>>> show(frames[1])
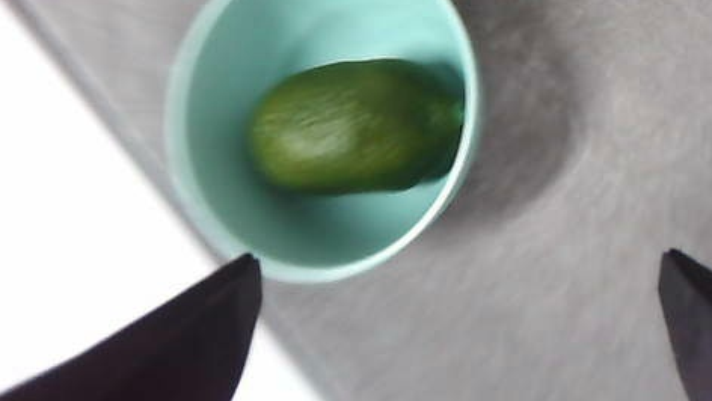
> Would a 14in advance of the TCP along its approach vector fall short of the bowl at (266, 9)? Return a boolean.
False
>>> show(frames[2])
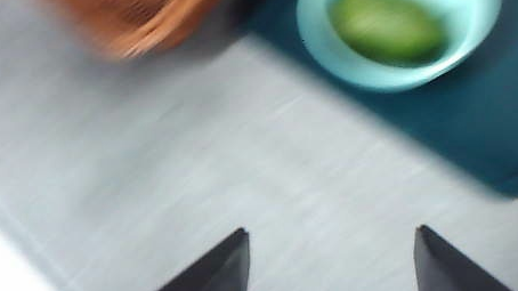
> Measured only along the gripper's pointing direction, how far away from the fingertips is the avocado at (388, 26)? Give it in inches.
~9.5in.
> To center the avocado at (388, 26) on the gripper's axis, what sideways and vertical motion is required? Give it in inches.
Right by 1.5in, up by 0.2in.
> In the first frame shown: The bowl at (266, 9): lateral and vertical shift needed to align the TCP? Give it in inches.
Left by 3.0in, up by 0.5in.
